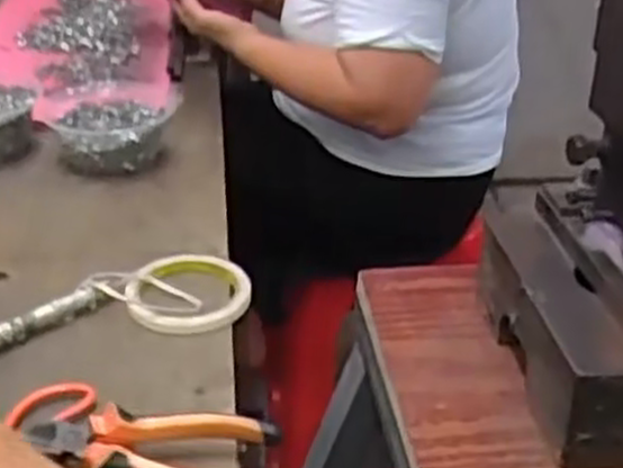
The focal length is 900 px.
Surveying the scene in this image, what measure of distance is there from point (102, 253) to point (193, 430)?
0.837 feet

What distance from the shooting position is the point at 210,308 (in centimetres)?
71.0

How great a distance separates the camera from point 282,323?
1366mm

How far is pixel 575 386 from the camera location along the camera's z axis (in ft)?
1.906

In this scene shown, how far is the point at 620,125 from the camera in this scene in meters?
0.595

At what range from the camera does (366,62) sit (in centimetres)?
104.0

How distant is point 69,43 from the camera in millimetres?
1186

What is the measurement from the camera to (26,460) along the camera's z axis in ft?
1.197

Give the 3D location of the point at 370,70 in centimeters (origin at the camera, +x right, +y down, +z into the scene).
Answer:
(6.8, -19.1, 104.6)

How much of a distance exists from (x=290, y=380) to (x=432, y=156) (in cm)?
45.1

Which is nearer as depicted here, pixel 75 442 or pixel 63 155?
pixel 75 442

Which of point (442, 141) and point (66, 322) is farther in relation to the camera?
point (442, 141)

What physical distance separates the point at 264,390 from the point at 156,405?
874 millimetres

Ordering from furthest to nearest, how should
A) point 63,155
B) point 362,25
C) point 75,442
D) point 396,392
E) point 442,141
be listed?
1. point 442,141
2. point 362,25
3. point 63,155
4. point 396,392
5. point 75,442

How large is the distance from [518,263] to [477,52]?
49.7 centimetres

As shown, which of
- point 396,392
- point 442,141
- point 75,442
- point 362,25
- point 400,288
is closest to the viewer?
point 75,442

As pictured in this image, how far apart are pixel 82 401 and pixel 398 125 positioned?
1.974 feet

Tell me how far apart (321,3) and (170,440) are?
2.312ft

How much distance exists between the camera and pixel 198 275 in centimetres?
73.6

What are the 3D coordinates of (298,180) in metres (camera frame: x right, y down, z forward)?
(-0.018, -0.073, 1.210)

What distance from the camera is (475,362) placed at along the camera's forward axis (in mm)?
714

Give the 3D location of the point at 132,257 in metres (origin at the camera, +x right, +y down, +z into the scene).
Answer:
(-0.154, 0.019, 0.763)

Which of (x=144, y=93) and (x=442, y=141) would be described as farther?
(x=442, y=141)
